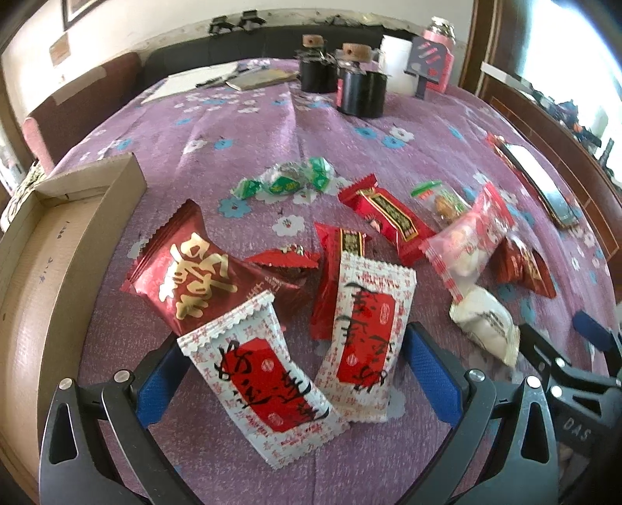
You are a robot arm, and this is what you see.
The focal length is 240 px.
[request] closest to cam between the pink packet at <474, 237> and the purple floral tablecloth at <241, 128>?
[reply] The pink packet.
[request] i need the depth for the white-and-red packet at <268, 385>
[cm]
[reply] 7.6 centimetres.
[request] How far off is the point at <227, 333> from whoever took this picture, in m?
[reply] 0.079 metres.
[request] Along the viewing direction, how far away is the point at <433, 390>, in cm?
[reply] 7.2 centimetres.
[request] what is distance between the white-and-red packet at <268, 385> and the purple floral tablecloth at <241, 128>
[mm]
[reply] 237 millimetres.
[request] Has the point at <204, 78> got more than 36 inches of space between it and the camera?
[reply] No.
